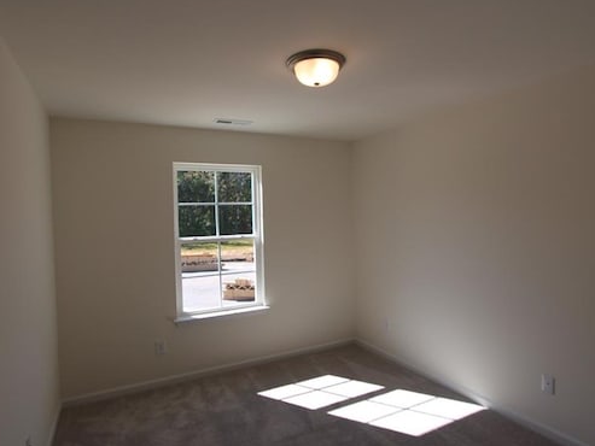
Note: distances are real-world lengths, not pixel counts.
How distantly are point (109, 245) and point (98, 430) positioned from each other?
145cm

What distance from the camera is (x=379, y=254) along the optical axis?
4.06 metres

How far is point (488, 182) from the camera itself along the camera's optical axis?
2.89 metres

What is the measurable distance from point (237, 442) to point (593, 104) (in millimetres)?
3144

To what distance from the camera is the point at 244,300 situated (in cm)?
392

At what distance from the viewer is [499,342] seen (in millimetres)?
2843

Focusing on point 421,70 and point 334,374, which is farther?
point 334,374

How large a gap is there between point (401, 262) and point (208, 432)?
91.6 inches

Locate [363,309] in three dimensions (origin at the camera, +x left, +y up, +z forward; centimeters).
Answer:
(-77, -101, 432)

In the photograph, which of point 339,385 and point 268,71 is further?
point 339,385

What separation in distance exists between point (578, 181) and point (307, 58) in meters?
1.85

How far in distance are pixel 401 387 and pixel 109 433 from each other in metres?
2.38

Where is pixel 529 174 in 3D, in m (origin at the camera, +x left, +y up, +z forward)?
(-1.61, 0.34, 2.60)

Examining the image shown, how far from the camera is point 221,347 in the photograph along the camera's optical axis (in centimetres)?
368

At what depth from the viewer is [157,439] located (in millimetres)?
2571

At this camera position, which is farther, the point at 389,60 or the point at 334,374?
the point at 334,374

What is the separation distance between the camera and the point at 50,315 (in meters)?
2.69

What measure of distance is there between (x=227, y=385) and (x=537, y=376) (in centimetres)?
250

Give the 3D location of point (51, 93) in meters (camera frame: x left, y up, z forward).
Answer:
(1.64, 0.86, 2.42)

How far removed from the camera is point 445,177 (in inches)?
128

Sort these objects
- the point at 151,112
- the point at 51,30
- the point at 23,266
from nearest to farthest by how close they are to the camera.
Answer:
1. the point at 51,30
2. the point at 23,266
3. the point at 151,112

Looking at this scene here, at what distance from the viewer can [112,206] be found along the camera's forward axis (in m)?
3.21

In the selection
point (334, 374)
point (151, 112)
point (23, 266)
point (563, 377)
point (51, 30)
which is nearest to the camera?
point (51, 30)
